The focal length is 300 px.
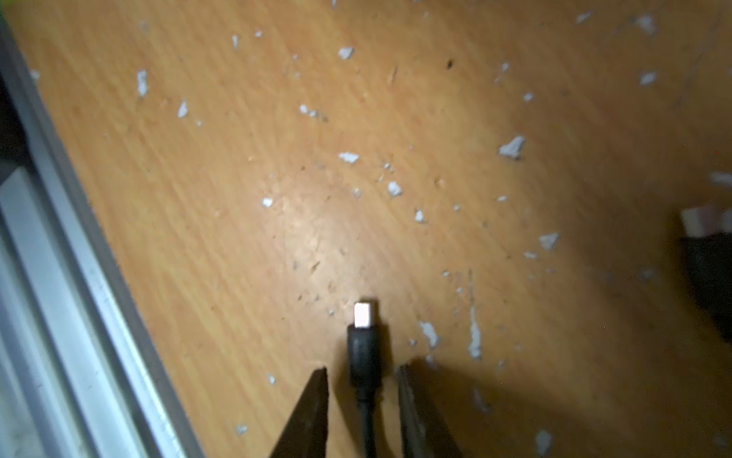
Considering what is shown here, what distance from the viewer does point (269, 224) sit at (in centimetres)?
11.3

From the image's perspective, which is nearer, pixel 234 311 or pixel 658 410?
pixel 658 410

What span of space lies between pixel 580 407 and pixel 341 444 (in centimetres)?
7.7

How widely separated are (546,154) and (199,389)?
0.494 ft

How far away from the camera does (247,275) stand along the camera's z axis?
0.115 m

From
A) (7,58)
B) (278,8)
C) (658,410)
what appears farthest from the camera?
(7,58)

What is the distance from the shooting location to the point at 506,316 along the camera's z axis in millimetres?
95

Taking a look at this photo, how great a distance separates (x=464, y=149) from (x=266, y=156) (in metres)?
0.073

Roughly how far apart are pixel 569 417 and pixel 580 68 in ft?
0.320

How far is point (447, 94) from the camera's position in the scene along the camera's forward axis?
0.098 m

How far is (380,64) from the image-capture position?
4.05 inches

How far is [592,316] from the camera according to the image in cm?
9.0

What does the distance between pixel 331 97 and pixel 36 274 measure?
0.161m

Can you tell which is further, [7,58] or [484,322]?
[7,58]

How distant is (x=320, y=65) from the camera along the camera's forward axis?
0.107 meters

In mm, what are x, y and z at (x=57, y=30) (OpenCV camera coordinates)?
(-153, -92, 136)

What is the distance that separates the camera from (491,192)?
0.314ft

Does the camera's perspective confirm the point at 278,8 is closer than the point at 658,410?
No

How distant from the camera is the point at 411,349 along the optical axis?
10.1 centimetres

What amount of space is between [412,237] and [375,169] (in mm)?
26

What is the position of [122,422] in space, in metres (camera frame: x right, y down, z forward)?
(-0.104, 0.077, 0.126)

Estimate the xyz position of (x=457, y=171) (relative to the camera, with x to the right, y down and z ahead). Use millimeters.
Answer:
(30, -18, 98)

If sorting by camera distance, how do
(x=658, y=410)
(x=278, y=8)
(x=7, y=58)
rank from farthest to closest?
1. (x=7, y=58)
2. (x=278, y=8)
3. (x=658, y=410)
